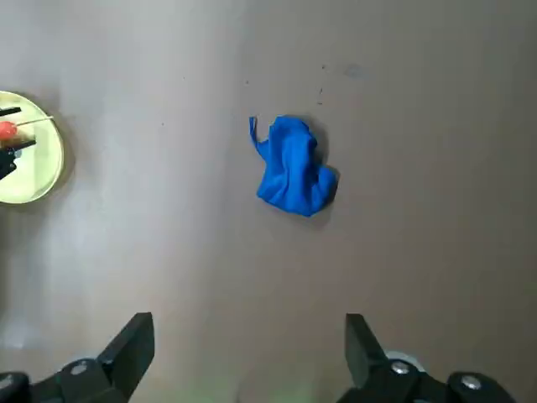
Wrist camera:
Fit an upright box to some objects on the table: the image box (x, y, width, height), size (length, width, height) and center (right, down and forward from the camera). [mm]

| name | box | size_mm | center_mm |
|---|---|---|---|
| blue cloth | [249, 116, 87, 101] | [161, 121, 46] | [39, -57, 520] |

